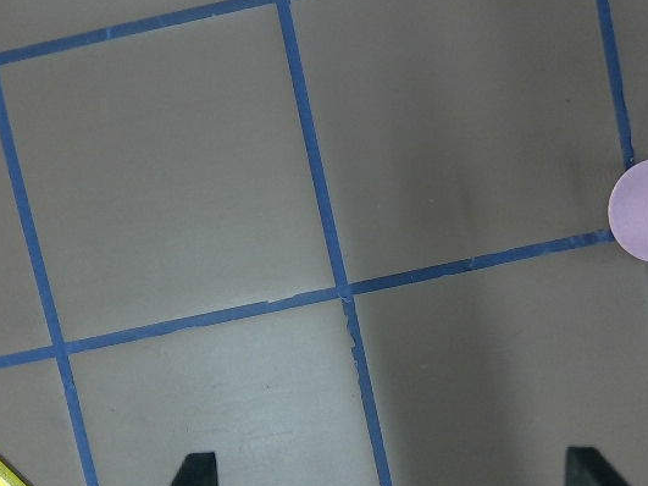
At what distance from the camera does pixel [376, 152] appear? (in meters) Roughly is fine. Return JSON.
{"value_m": 0.45}
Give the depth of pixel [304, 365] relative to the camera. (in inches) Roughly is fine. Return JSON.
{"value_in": 18}
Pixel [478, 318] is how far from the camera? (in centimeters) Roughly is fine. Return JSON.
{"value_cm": 45}
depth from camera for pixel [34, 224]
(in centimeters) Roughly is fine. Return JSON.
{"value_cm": 47}
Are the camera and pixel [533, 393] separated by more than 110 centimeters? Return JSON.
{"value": false}
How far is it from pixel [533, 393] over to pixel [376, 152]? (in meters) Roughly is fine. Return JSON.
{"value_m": 0.24}
